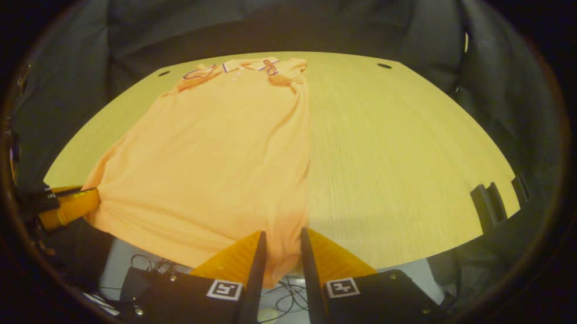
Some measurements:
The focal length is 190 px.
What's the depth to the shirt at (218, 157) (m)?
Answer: 0.200
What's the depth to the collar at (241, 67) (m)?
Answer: 0.445
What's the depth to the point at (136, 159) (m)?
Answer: 0.194
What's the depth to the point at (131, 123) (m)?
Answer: 0.274
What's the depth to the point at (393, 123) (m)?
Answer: 0.252
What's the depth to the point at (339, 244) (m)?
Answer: 0.136
